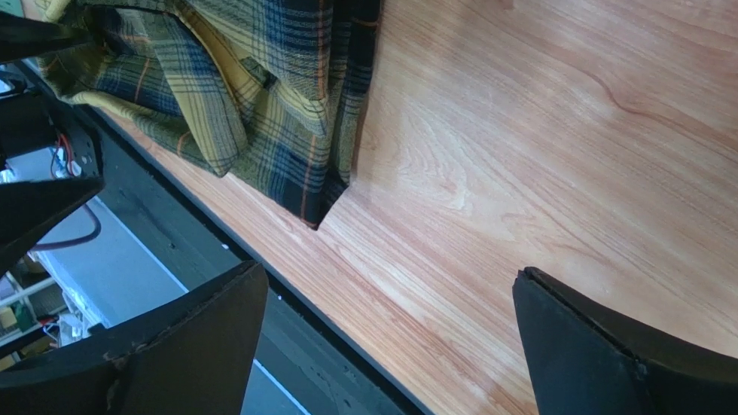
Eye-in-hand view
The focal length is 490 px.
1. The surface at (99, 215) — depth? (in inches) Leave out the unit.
24.6
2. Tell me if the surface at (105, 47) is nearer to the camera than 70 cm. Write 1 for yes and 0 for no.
1
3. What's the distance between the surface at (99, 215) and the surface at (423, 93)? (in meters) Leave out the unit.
0.541
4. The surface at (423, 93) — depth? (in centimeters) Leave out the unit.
23.0
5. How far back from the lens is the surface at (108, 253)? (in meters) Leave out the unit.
0.669
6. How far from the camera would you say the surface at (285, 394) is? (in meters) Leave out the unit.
0.478
